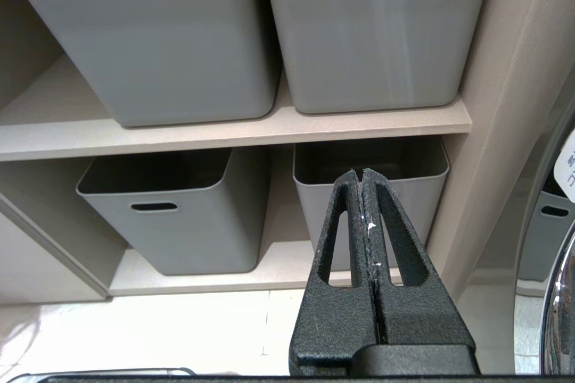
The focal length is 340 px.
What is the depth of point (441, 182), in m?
0.547
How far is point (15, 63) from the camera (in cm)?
57.0
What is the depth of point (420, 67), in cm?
41.8
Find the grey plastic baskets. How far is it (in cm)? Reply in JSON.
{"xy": [176, 213], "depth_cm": 59.7}
